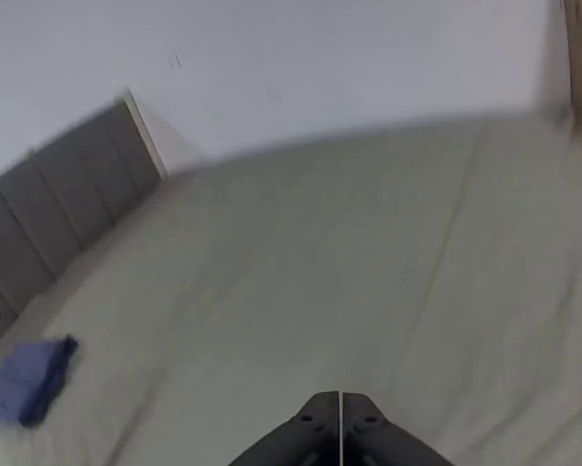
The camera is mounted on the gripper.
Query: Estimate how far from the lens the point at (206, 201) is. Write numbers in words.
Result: One hundred two centimetres
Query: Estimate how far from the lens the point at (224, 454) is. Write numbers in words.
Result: Thirty-six centimetres
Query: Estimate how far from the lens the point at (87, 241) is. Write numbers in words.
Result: One hundred ten centimetres
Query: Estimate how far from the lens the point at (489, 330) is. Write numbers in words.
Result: Thirty-eight centimetres
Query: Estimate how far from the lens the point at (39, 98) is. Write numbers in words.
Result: One hundred forty-seven centimetres
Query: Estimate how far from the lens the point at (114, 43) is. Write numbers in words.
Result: One hundred twenty-one centimetres
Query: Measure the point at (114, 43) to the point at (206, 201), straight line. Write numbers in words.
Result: Eighty-one centimetres
